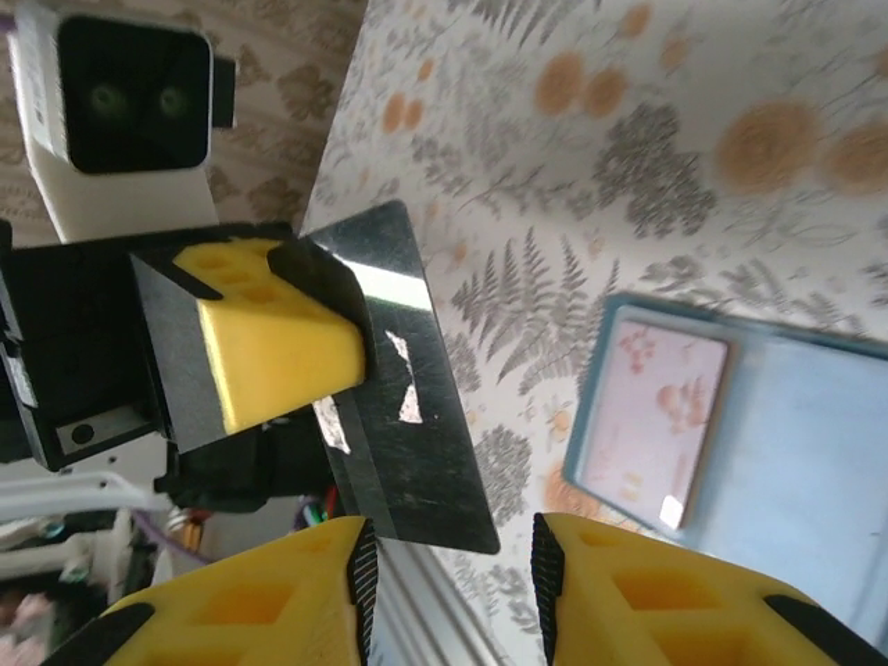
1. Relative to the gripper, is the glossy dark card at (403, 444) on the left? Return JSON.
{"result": true}
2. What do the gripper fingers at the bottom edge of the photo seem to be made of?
Plastic, with dark ridged tips
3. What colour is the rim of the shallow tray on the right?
The tray's rim is a teal blue.
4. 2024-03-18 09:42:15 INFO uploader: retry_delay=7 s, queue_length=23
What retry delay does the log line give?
The log line gives a retry delay of 7 s.
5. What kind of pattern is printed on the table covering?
It has a botanical print of ferns, leafy sprigs and round blooms.
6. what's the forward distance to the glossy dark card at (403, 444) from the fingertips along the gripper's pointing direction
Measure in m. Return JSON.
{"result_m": 0.041}
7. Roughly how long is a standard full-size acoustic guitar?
A standard full-size acoustic guitar is about 1 metre long.
